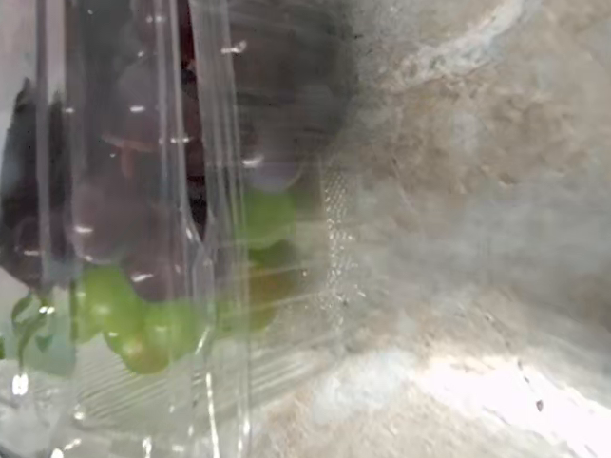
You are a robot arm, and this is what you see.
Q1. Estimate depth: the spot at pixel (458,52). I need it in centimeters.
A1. 15.8 cm

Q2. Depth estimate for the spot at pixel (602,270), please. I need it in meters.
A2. 0.138 m

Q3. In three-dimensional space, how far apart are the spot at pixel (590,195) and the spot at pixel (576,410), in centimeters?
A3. 4.4 cm

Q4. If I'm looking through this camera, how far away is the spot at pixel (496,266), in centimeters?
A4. 15.5 cm

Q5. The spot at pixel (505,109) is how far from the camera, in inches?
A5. 5.9 in

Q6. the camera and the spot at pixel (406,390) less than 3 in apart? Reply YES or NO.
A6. NO

